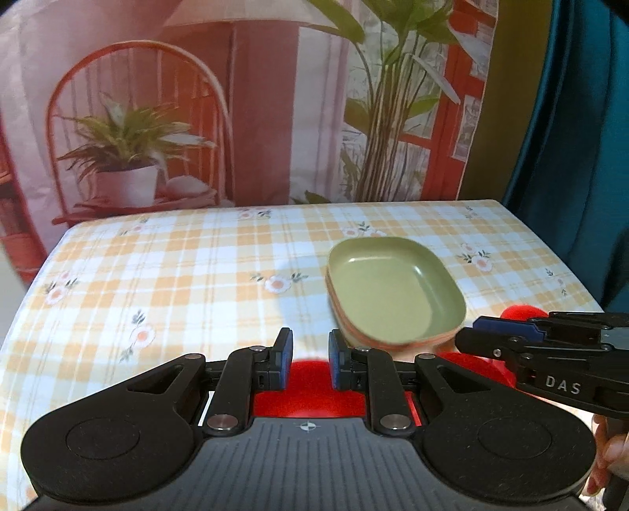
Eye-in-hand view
Seen from the camera, the surface at (x=272, y=311) lies at a depth of 0.320 m.
In camera coordinates, the surface at (x=183, y=151) has a depth of 0.478 m.
From the surface at (x=272, y=311) to the surface at (x=381, y=263) it is 0.147 m.
The distance from the surface at (x=162, y=319) to the surface at (x=183, y=151) is 0.330 m.
In camera coordinates, the surface at (x=299, y=342) has a depth of 0.292 m.
The Euclidean distance from the surface at (x=473, y=292) to the surface at (x=344, y=267) measures 0.187 m.
The surface at (x=344, y=267) appears at a camera distance of 0.352 m.
For the surface at (x=381, y=263) versus the surface at (x=162, y=319), closer to the camera is the surface at (x=162, y=319).
